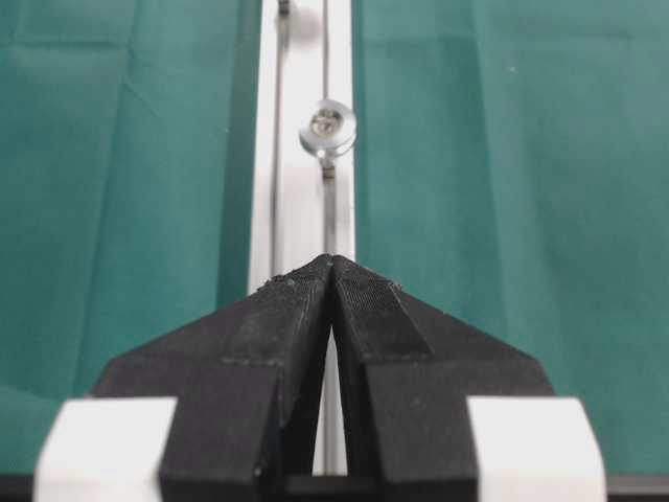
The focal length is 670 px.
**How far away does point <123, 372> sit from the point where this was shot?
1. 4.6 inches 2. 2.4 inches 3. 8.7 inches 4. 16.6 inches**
2

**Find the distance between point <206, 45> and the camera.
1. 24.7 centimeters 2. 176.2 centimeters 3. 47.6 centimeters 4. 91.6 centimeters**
3

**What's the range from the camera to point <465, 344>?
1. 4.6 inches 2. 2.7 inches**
2

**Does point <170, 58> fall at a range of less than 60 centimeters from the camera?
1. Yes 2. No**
1

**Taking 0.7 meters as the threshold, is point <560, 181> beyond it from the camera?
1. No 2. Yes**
1

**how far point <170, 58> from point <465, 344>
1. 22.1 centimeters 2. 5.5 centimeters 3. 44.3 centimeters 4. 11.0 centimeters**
3

